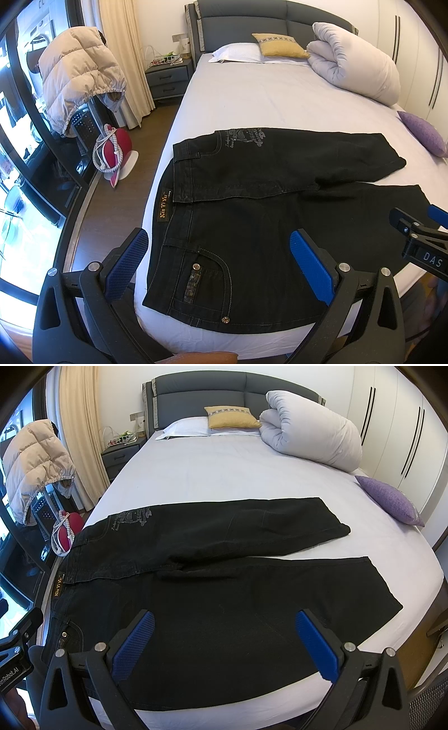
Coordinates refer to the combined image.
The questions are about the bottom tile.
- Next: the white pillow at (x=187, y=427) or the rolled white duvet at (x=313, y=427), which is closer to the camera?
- the rolled white duvet
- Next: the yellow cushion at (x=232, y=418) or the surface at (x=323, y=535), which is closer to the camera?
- the surface at (x=323, y=535)
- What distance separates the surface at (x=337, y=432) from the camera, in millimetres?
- 658 millimetres
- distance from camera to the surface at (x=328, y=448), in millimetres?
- 745 millimetres
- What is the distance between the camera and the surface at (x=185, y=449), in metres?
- 0.783 metres
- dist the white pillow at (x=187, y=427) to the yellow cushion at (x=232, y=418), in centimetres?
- 37.9 centimetres
